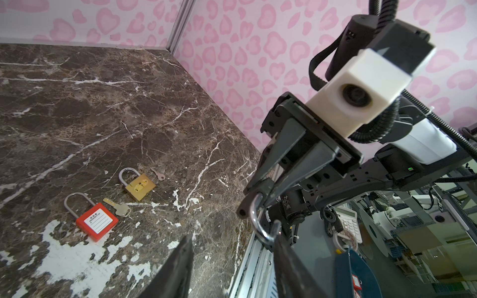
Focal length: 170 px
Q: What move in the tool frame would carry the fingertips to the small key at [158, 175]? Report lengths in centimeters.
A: left 17.4cm, down 14.9cm, forward 27.6cm
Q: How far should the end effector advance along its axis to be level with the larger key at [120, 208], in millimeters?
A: 181mm
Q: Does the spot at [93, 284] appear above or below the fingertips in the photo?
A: below
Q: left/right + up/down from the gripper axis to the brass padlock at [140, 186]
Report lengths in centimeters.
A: left 18.9cm, down 13.7cm
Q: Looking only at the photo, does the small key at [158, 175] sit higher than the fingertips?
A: yes
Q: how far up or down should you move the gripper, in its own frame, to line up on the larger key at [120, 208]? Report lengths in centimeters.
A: down 15.3cm
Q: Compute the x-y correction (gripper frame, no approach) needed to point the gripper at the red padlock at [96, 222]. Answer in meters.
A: left 0.222m, down 0.139m
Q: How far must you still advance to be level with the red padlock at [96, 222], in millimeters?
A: 138mm
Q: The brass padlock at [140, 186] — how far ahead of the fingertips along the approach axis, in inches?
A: 8.8in
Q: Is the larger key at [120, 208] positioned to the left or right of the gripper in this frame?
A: left
